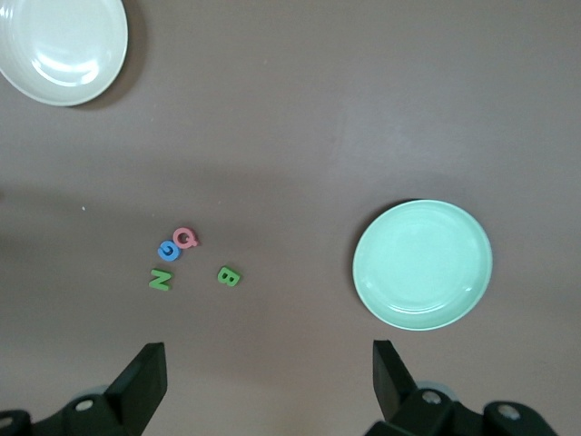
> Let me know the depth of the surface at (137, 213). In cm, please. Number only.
54.0
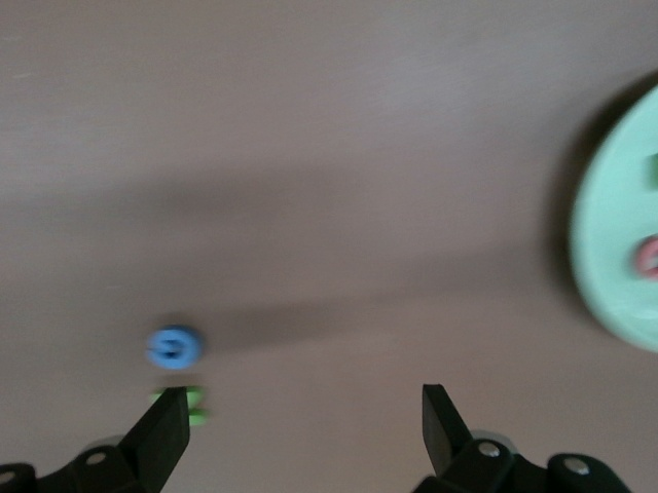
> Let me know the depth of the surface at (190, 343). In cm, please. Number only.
28.2
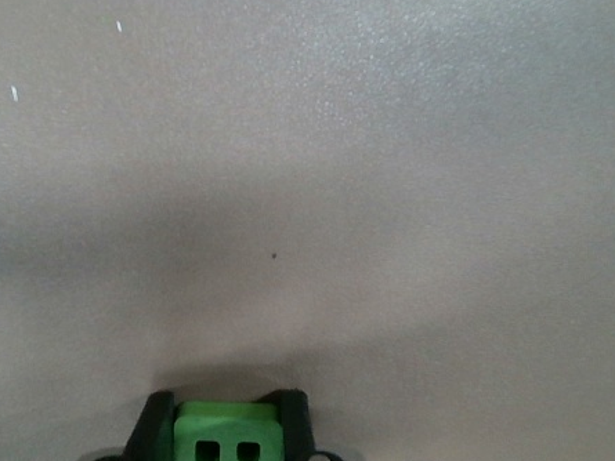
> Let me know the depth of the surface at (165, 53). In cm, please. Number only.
13.7
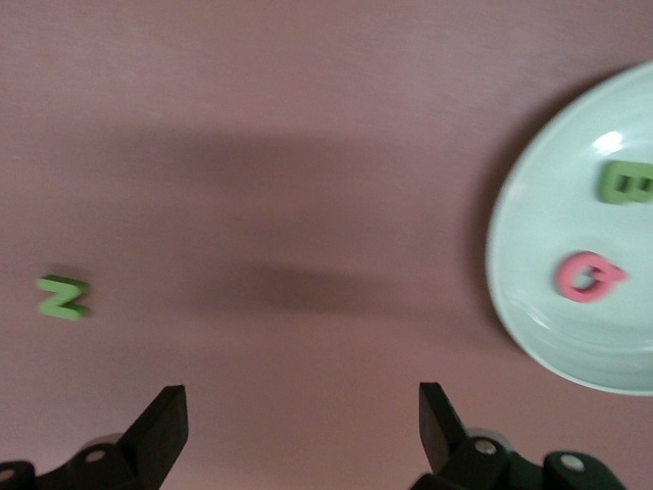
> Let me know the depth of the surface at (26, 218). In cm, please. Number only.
27.8
